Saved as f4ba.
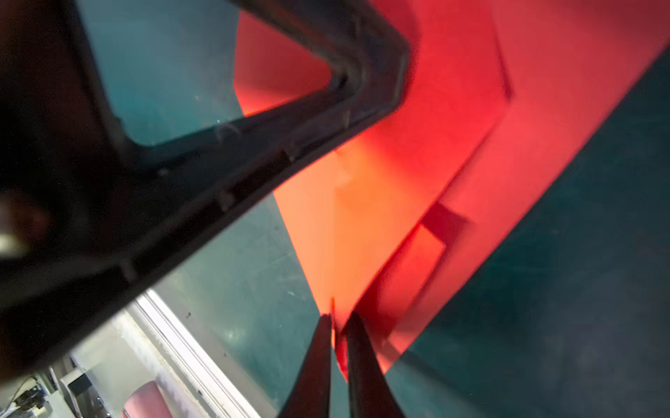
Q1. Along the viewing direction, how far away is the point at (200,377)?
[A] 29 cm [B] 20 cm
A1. B

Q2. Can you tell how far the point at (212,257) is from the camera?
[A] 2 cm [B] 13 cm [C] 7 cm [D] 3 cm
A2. B

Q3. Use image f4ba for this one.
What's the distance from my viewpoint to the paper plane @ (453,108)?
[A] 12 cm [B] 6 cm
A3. B

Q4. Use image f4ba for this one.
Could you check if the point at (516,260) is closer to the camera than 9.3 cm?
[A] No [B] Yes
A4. B

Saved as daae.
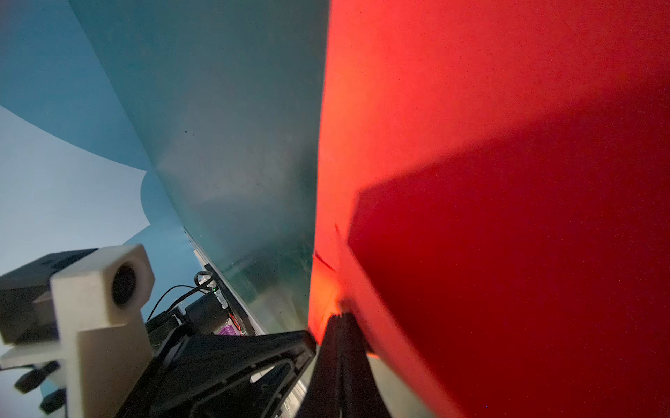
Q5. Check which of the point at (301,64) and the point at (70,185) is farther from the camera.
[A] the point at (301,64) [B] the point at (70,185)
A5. B

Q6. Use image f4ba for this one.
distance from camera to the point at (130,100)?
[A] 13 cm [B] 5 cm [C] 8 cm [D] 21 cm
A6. A

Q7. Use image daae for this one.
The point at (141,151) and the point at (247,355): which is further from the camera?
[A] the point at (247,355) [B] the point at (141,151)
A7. B

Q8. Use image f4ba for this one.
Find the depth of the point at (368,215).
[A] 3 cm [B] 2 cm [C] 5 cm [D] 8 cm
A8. D

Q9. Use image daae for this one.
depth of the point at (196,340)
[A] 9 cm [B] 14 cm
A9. B

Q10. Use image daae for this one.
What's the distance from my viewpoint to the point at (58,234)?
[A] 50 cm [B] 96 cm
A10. A

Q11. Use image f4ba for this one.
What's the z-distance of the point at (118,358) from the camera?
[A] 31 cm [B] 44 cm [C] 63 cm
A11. A

